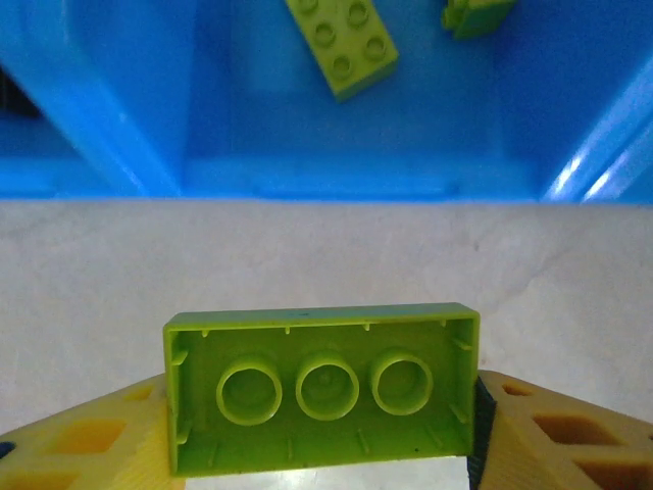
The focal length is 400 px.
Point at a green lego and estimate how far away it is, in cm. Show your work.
Pixel: (467, 17)
Endpoints: (442, 19), (503, 19)
Span in the image = 503 − 442 = 61 px
Real span ≈ 2.6 cm
Distance from the camera = focal length × real span ÷ span in the image = 400 × 2.6 ÷ 61 = 17.0 cm
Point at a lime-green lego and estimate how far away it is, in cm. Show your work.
Pixel: (278, 388)
Endpoints: (168, 395), (473, 384)
Span in the image = √((473 − 168)² + (395 − 384)²) = 305 px
Real span ≈ 6.2 cm
Distance from the camera = focal length × real span ÷ span in the image = 400 × 6.2 ÷ 305 = 8.1 cm
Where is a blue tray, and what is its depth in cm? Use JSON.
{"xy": [191, 97], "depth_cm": 15.6}
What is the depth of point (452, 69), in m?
0.19
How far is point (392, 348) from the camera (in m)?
0.09
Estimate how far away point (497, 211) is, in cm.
19.5
